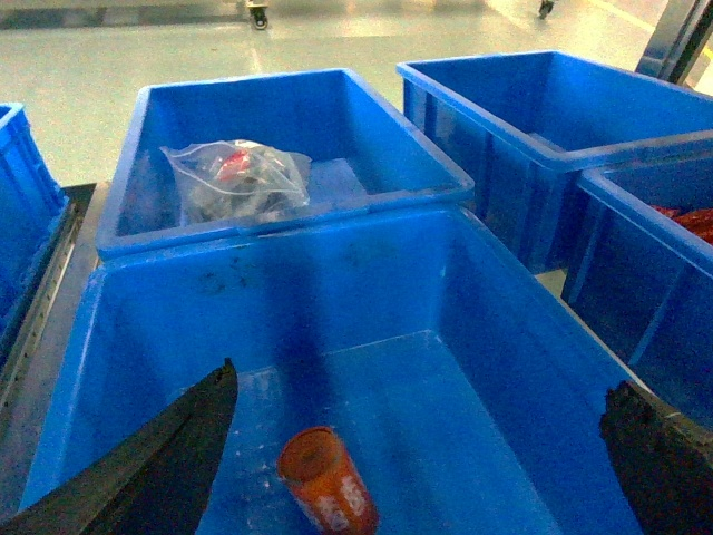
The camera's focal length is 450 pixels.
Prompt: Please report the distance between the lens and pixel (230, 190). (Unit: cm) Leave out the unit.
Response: 62.0

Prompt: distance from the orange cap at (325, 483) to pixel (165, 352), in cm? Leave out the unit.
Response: 20.8

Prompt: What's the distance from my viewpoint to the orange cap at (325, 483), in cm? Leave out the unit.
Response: 27.8

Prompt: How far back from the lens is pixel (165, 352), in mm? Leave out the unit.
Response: 402

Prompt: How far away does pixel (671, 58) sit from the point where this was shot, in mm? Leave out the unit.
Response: 754

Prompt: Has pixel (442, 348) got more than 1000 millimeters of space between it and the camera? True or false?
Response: False.

